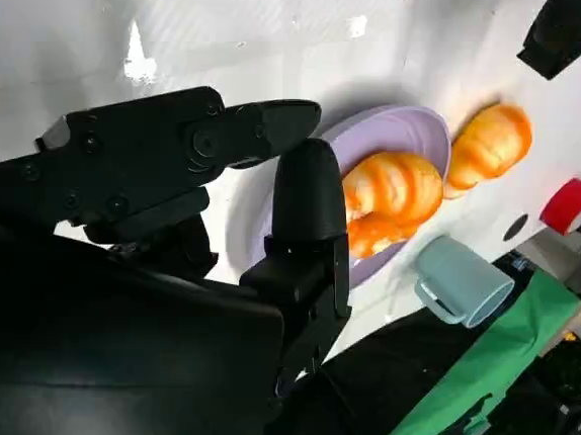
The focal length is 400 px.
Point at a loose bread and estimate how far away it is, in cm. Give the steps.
Pixel: (491, 144)
Opposite edges: (464, 124), (504, 173)
Size in pixels = sqrt((504 - 464)**2 + (173 - 124)**2) = 63 px
Real size ~ 5.9 cm
Distance from the camera = focal length * real size / size in pixels = 400 * 5.9 / 63 = 37.5 cm
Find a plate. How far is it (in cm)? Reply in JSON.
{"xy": [416, 128], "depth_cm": 30.0}
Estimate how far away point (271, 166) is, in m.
0.262
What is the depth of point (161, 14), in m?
0.171
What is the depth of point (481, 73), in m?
0.332
